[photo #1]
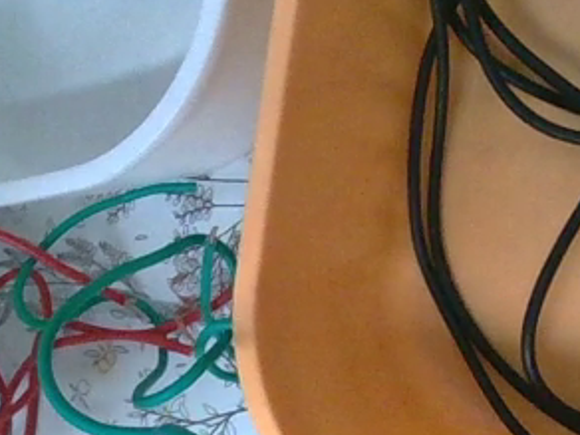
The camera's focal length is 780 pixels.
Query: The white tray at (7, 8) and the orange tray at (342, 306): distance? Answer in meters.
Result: 0.186 meters
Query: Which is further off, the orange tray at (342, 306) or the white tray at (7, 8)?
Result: The white tray
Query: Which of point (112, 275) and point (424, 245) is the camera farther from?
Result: Point (112, 275)
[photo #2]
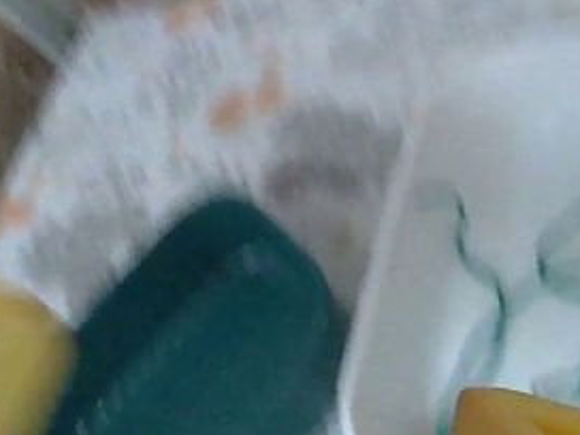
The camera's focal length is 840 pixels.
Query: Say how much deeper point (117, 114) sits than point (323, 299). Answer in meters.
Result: 0.330 meters
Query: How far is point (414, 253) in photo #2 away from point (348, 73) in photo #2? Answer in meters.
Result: 0.209 meters
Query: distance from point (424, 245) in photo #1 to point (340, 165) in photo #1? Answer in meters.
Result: 0.039 meters
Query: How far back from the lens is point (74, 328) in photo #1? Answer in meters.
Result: 0.265 meters
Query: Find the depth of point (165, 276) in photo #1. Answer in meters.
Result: 0.250 meters
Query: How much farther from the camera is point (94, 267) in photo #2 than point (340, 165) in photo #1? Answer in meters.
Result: 0.494 meters
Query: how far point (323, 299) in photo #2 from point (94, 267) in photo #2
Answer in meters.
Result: 0.290 meters
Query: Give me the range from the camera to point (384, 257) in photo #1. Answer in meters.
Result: 0.201 meters
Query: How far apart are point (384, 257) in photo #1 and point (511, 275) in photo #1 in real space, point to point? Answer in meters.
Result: 0.032 meters
